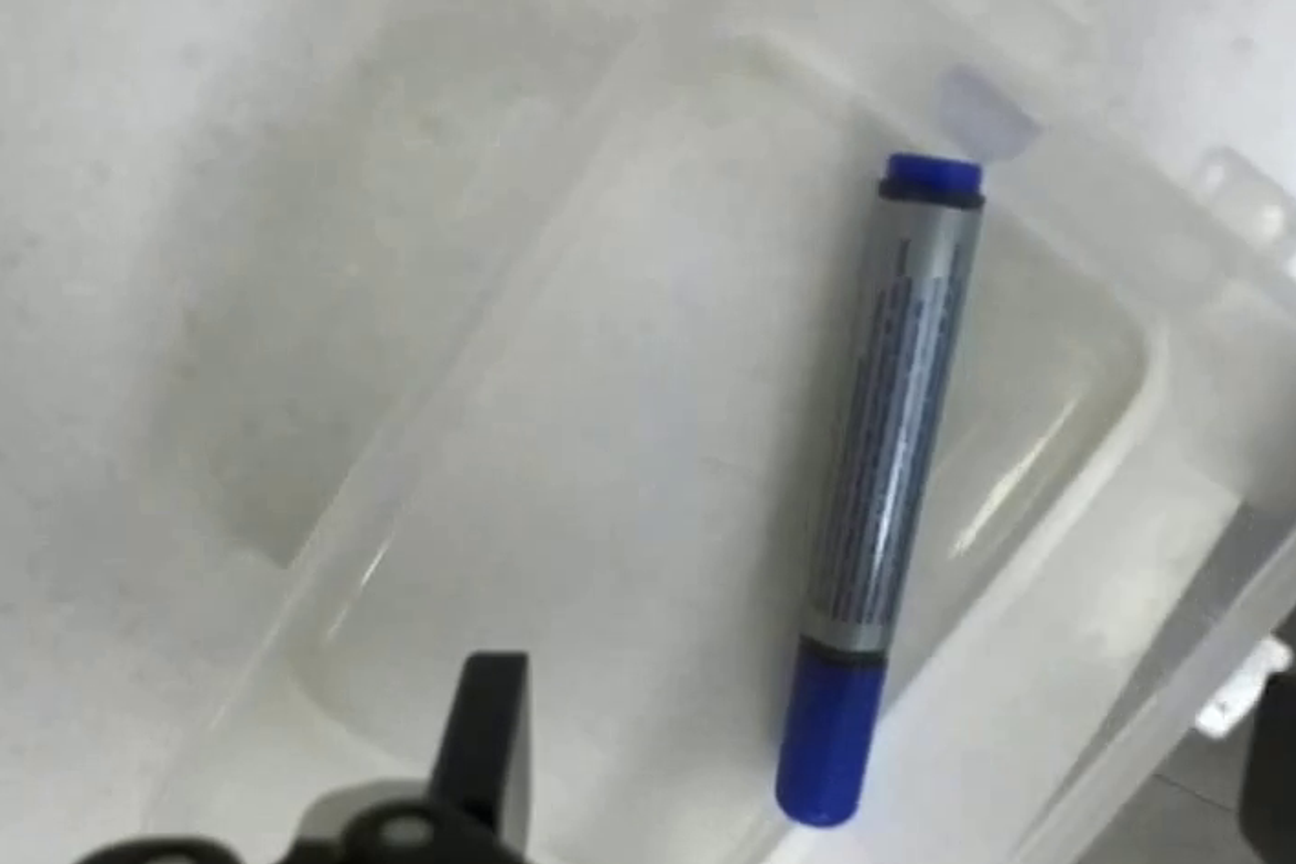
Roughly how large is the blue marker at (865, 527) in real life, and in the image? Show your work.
Physical span ≈ 12.9 cm
Edges: (806, 824), (939, 158)
Span in pixels = √((939 - 806)² + (824 - 158)²) = 679 px
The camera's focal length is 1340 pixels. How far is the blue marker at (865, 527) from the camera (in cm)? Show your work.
Distance = focal length · physical span / span in pixels = 1340 · 12.9 / 679 = 25.5 cm
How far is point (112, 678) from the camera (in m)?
0.277
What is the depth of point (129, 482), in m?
0.265
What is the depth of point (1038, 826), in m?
0.287
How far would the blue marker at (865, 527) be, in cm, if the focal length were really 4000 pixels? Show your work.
Distance = focal length · physical span / span in pixels = 4000 · 12.9 / 679 = 76.0 cm
